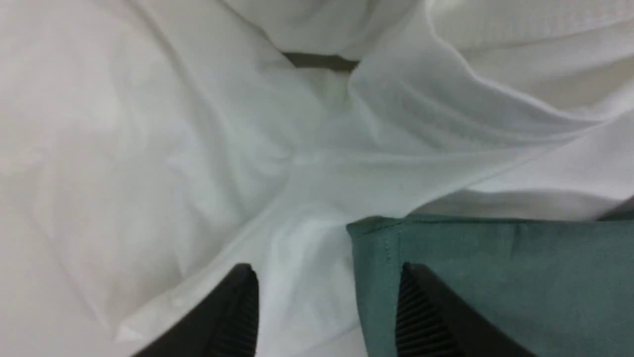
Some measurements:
- Is the spot at pixel 526,53 at a shallower depth than the spot at pixel 67,41? Return JSON.
- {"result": true}
- The spot at pixel 83,87 — depth? Give it in cm. Return JSON.
- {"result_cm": 18.4}
- How far back from the lens is the spot at pixel 395,70? Give it in cm. Return JSON.
- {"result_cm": 12.7}
- Work out how far the spot at pixel 172,164 is from the camera's viewpoint. Give it in cm. Return JSON.
- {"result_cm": 20.0}
- Tell me how far it is between the spot at pixel 83,87 and the spot at pixel 324,226. Give it in cm. Return JSON.
- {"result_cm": 11.5}
